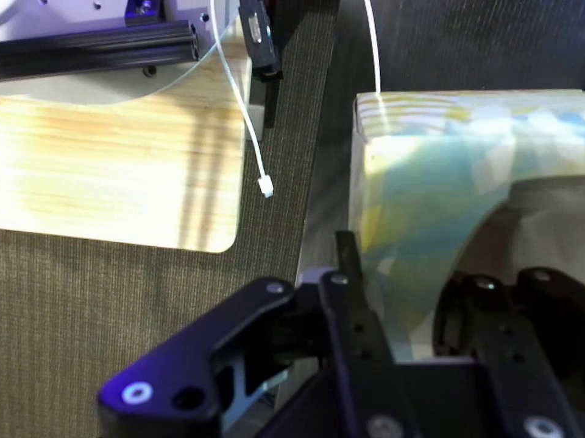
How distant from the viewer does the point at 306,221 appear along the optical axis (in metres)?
0.404

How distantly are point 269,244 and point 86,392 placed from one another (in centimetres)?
76.3

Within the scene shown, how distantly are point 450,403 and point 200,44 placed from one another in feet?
1.016

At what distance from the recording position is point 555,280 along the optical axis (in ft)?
0.420

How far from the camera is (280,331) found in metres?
0.118

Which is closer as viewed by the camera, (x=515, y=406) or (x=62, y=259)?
(x=515, y=406)

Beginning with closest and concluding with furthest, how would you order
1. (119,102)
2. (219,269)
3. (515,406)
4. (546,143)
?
(515,406) < (546,143) < (119,102) < (219,269)

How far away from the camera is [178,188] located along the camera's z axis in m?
0.368

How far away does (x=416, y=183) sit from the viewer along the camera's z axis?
0.123m

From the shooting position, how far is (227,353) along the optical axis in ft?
0.325

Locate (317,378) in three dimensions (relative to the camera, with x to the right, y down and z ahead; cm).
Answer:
(0.5, 3.4, 9.4)

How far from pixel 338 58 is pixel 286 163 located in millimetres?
750

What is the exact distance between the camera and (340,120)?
1.239ft

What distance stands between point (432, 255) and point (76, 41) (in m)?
0.292

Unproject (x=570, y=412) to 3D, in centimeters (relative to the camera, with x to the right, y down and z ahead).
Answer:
(4.5, 3.1, 7.4)

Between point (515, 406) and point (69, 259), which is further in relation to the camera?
point (69, 259)

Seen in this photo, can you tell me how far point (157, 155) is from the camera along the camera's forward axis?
1.185 feet

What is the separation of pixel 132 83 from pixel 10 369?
54.38 inches

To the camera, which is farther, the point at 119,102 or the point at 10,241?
the point at 10,241

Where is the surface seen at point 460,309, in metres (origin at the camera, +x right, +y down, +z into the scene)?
(0.040, 0.022, 0.108)

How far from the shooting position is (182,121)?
0.354 m

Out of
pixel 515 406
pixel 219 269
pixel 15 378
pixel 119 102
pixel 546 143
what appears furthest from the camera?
pixel 15 378

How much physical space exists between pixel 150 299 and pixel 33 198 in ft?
3.109
